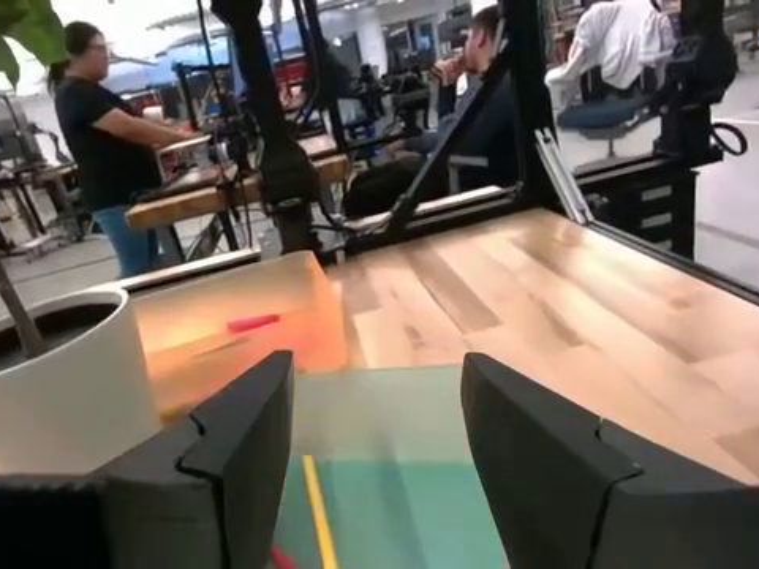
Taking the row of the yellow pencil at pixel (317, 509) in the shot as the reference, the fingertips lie above it.
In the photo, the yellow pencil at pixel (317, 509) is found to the left of the gripper.
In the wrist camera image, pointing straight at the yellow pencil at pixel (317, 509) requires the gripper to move down.
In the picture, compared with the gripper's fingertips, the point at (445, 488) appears lower.
